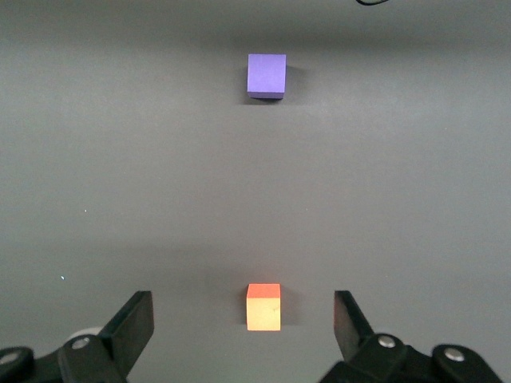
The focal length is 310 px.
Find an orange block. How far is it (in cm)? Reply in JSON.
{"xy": [263, 295], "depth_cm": 56.2}
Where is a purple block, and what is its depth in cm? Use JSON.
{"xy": [267, 68], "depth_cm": 50.3}
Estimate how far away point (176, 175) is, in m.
0.59
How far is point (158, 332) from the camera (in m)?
0.63
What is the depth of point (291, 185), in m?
0.58
